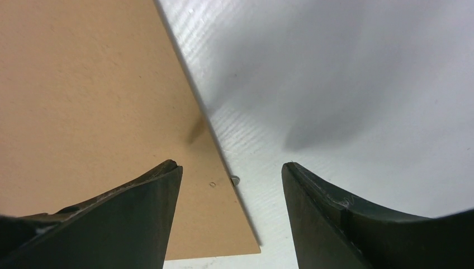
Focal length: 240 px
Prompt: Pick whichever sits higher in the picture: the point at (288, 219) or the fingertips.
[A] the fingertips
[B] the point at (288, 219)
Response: A

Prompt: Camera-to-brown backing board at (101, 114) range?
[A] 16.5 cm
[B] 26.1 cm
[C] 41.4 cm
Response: A

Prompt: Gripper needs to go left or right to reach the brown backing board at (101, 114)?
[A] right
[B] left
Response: B

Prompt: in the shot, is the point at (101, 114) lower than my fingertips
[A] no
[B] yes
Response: A

